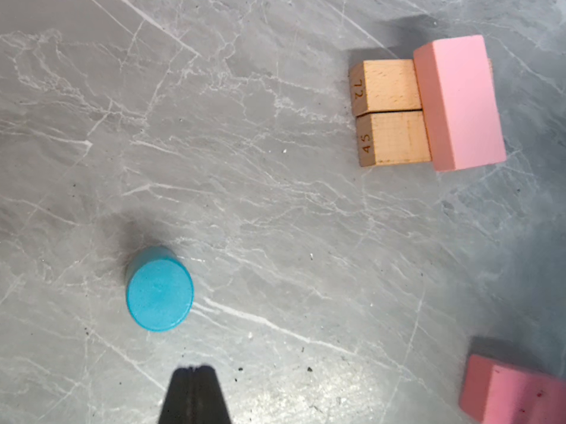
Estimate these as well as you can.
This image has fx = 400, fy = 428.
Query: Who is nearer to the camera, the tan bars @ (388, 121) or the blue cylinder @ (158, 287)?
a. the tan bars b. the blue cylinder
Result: b
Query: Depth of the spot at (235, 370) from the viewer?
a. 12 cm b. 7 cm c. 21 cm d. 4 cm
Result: c
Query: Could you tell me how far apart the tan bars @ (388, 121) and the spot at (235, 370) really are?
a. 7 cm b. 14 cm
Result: b
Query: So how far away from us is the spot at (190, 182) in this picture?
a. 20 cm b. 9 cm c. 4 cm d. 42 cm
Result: a
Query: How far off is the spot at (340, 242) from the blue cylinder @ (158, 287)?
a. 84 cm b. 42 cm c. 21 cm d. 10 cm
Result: d
